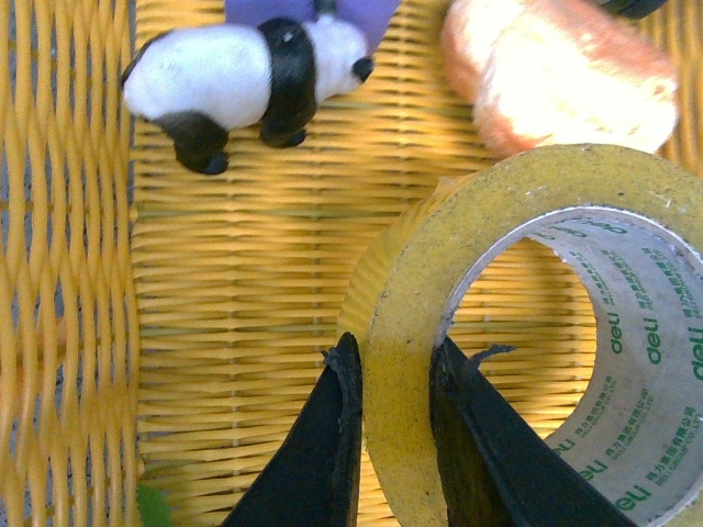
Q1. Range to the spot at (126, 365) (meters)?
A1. 0.152 m

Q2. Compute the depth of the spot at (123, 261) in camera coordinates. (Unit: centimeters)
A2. 15.4 cm

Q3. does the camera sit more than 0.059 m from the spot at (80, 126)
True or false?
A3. True

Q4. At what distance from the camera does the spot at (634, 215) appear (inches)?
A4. 3.9 in

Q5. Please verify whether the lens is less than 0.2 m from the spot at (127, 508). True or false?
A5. True

